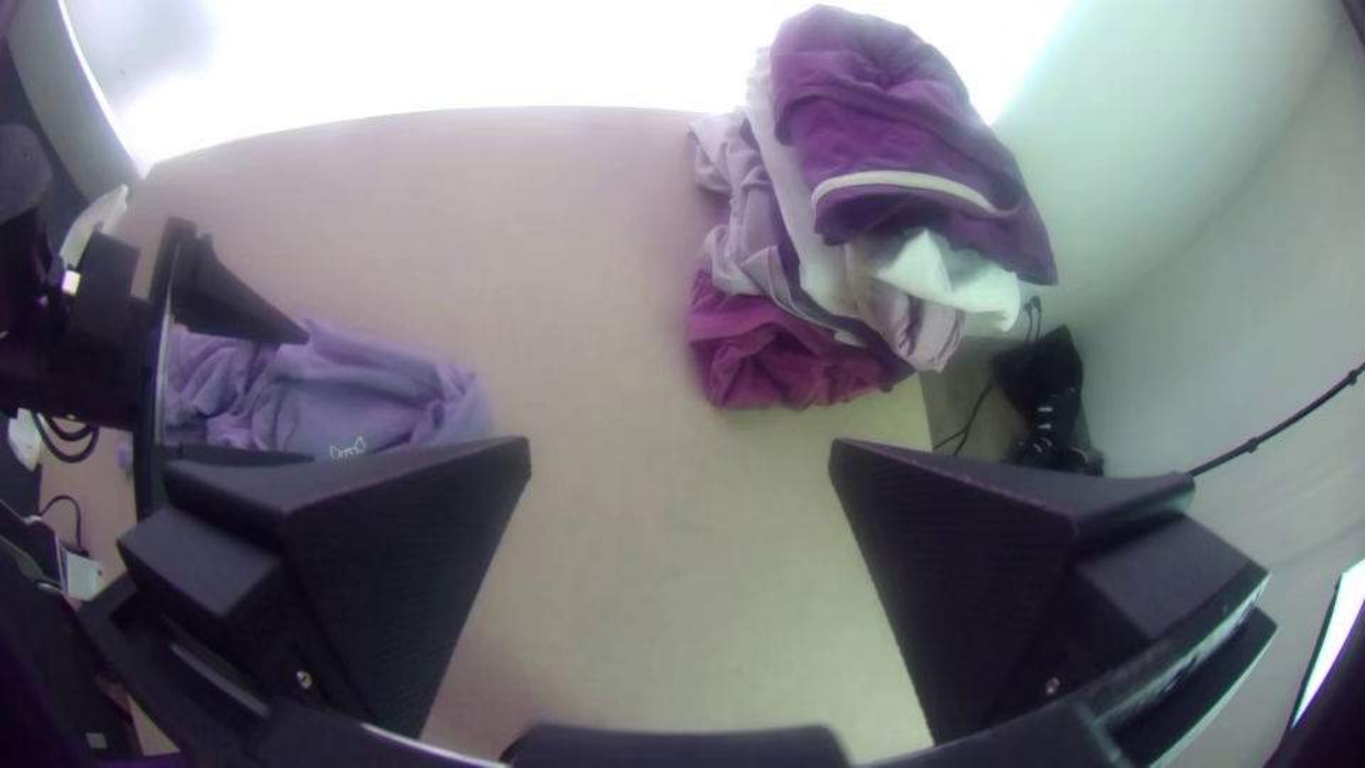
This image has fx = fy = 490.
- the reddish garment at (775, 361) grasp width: 7.4 cm.
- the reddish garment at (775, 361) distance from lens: 37.0 cm.
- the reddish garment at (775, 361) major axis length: 14.2 cm.
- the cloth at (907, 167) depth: 26.5 cm.
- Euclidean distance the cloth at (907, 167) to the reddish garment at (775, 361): 17.6 cm.
